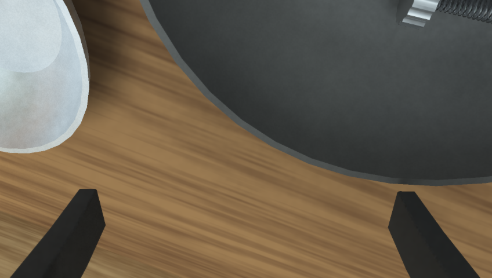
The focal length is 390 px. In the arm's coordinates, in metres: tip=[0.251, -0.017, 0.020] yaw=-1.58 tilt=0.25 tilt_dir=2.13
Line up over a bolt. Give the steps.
Bolt: pixel (425, 8)
Going straight down, the gripper lands at: (274, 112)
Offset right in the picture ≈ 0.049 m
Offset up in the picture ≈ 0.067 m
Picture right, in the arm's axes = (cos(yaw), sin(yaw)) = (cos(-1.58), sin(-1.58)) = (-0.009, -1.000)
Picture up, in the arm's axes = (-sin(yaw), cos(yaw)) = (1.000, -0.009)
Move = offset right · picture right + offset up · picture up = 0.049 · (-0.009, -1.000) + 0.067 · (1.000, -0.009) = (0.067, -0.050) m
Goal = tip + move = (0.251, -0.017) + (0.067, -0.050) = (0.318, -0.067) m
Distance to move = √(0.067² + (-0.050)²) = 0.084 m
Lined up before moving (within 0.02 m)? 0.084 ≥ 0.02, so no
